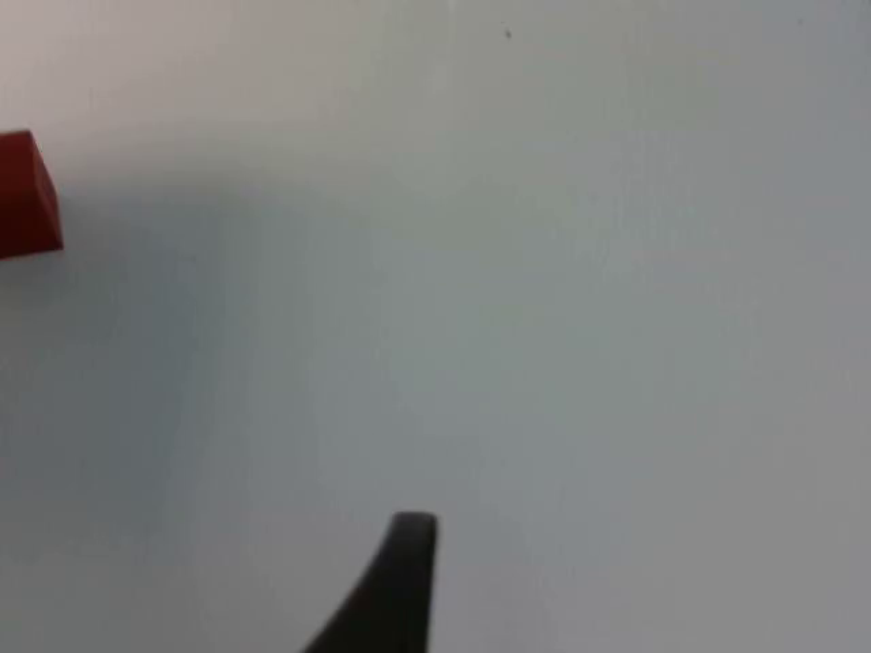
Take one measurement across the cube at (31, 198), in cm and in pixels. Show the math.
Physical span ≈ 6.3 cm
Edge pixels: (31, 134), (31, 253)
Span in pixels = 253 - 134 = 119 px
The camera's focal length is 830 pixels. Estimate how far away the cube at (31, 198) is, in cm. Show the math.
Depth = focal length * physical span / span in pixels = 830 * 6.3 / 119 = 43.9 cm
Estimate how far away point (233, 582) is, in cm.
36.3
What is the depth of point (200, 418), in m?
0.40
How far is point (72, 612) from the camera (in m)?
0.35
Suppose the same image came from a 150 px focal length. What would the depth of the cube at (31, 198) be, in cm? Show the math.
Depth = focal length * physical span / span in pixels = 150 * 6.3 / 119 = 7.9 cm
